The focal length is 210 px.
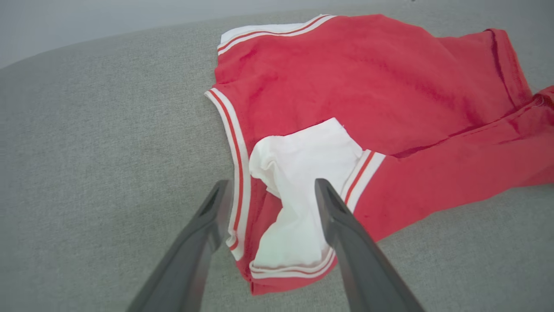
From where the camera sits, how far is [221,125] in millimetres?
221

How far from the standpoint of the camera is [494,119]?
224 millimetres

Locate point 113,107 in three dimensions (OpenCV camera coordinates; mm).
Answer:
(-177, -45, 227)

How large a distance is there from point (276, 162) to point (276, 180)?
0.016m

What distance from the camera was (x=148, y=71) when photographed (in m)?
0.247

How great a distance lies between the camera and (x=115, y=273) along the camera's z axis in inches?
6.76

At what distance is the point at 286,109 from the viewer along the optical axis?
211 mm

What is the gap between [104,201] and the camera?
19.1 centimetres

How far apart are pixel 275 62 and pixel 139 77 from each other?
158 millimetres

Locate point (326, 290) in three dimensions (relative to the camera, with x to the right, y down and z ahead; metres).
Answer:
(0.043, 0.119, 0.176)

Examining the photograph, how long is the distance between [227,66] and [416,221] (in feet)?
0.795

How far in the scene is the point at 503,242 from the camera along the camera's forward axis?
0.194 metres

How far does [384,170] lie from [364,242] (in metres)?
0.141

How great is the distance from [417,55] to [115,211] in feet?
1.162

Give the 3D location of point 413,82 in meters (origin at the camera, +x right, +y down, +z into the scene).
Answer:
(0.153, -0.073, 0.232)

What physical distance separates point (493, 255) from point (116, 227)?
0.351 metres

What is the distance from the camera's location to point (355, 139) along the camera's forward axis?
0.679ft

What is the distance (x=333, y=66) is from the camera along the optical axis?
0.772 feet
